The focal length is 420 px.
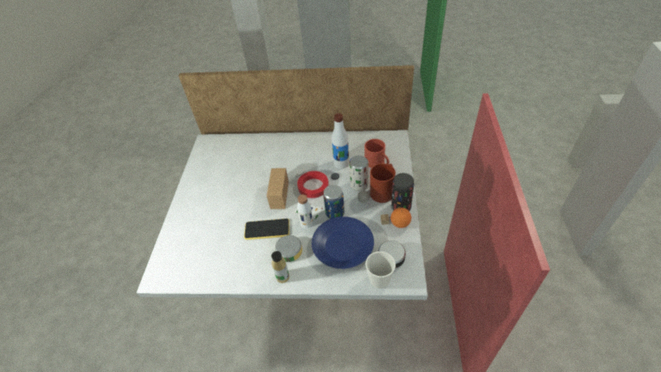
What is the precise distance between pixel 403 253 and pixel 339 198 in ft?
0.876

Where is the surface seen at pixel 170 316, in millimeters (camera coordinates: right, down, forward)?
(-854, 696, 2221)

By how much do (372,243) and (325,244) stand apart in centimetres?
15.4

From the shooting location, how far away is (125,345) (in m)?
2.131

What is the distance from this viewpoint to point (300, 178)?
1.531 metres

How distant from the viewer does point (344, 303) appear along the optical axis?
86.76 inches

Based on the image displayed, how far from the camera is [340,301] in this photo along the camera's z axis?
87.15 inches

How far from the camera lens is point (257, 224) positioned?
1422mm

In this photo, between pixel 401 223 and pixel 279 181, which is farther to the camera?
pixel 279 181

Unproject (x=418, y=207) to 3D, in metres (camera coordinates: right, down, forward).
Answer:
(0.552, 0.136, 2.601)

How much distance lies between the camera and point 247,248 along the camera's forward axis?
136.7 cm

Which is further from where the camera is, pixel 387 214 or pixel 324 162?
pixel 324 162

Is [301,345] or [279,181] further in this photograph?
[301,345]

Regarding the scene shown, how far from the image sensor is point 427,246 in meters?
2.409

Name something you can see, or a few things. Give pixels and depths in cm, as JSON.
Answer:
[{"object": "can", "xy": [358, 173], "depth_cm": 142.7}, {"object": "plate", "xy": [342, 242], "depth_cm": 135.3}, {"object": "bottle", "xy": [305, 212], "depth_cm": 134.1}, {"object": "cup", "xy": [380, 268], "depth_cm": 126.4}]

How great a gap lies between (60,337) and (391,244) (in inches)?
76.20

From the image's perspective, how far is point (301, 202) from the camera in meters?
1.316

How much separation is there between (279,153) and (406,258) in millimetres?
674
